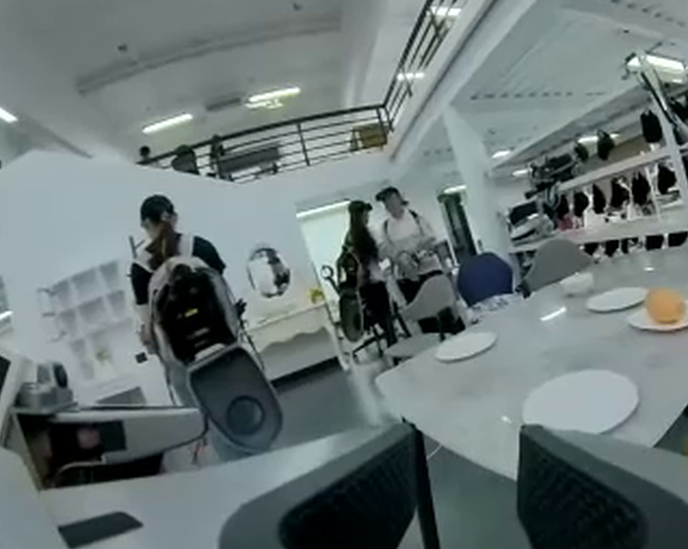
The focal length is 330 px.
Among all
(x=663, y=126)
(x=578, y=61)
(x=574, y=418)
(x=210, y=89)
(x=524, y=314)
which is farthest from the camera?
(x=210, y=89)

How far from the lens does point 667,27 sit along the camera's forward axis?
160.2 centimetres

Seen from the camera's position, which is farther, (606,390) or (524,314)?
(524,314)

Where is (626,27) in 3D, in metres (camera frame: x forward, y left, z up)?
(1.629, -2.164, 2.184)

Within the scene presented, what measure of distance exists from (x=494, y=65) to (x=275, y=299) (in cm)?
318.6

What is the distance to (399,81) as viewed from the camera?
456.9 cm

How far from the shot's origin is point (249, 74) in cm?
669.4

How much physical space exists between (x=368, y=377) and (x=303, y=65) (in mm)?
6720

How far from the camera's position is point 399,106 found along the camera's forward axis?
4949 millimetres

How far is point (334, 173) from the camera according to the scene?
5267 millimetres

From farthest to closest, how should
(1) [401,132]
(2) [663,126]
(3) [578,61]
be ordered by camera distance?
(1) [401,132], (3) [578,61], (2) [663,126]

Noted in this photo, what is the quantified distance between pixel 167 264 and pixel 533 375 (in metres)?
1.410

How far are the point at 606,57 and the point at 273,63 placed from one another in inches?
248.31

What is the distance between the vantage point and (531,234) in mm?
2636

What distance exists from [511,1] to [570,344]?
2.435 metres

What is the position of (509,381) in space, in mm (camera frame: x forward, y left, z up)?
(483, -265, -186)

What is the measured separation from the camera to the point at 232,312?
149.3cm

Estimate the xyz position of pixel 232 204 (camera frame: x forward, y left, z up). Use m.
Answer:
(3.742, 1.248, 0.755)

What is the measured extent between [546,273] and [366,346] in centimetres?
262.0

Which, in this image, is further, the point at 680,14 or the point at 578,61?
the point at 578,61

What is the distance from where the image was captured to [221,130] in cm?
771.8

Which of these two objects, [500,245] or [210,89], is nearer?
[500,245]

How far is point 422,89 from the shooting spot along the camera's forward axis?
10.731 feet
